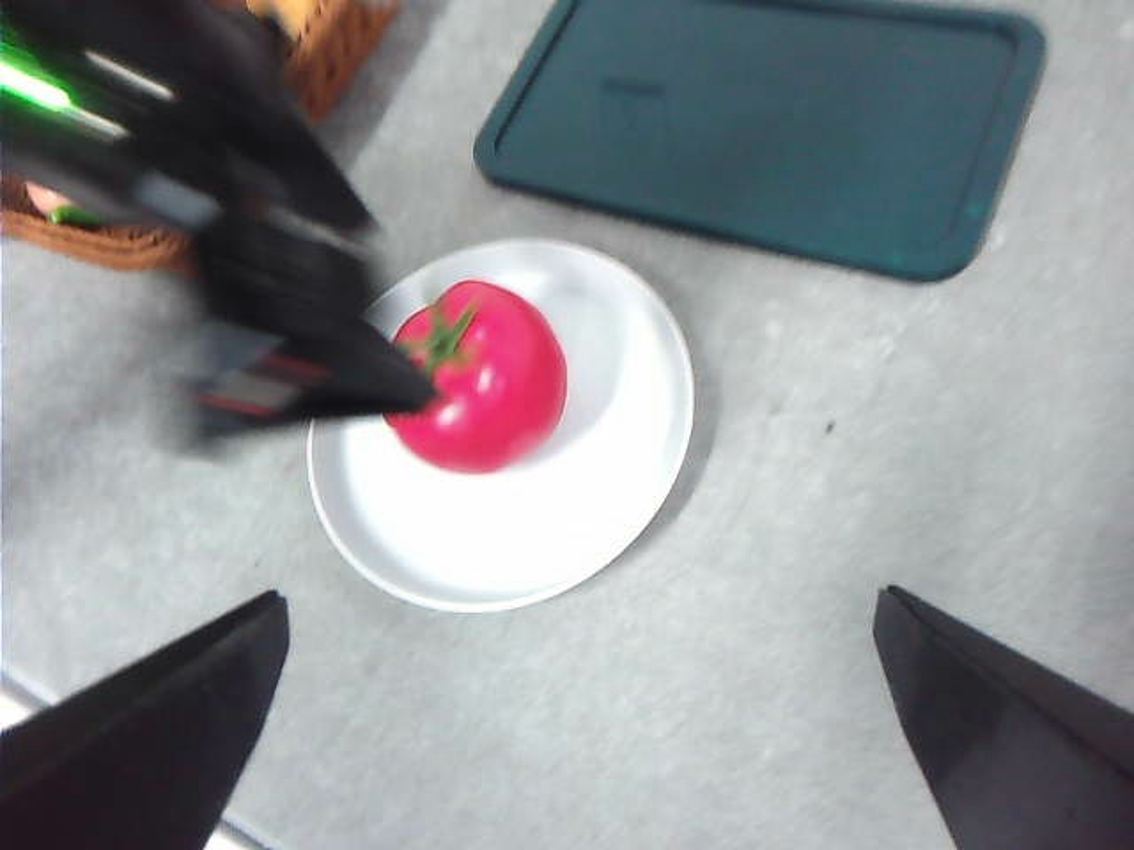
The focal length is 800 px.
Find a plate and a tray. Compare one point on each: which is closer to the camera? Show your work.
Plate: at (621, 461), depth ~ 35.8 cm
Tray: at (780, 124), depth ~ 41.0 cm
Comparison: 35.8 < 41.0
Closer: plate
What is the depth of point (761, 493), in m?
0.342
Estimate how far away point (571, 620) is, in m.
0.340
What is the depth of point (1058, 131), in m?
0.376
